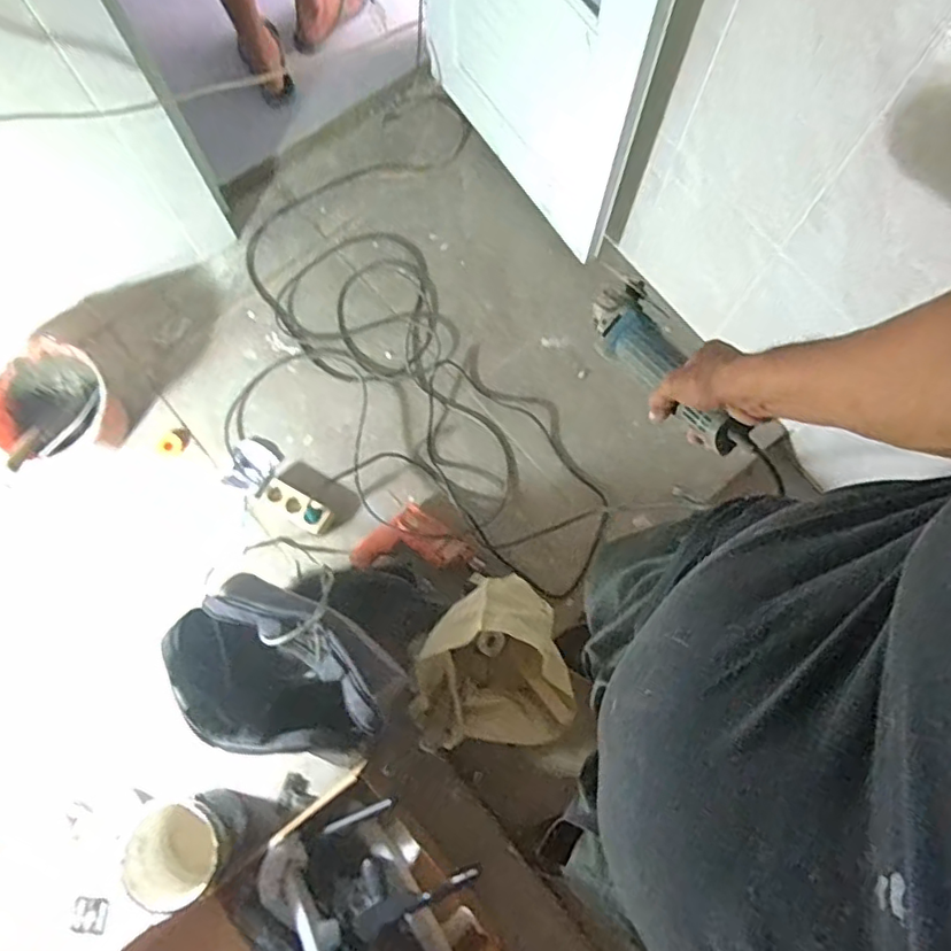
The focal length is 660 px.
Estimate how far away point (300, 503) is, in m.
1.305
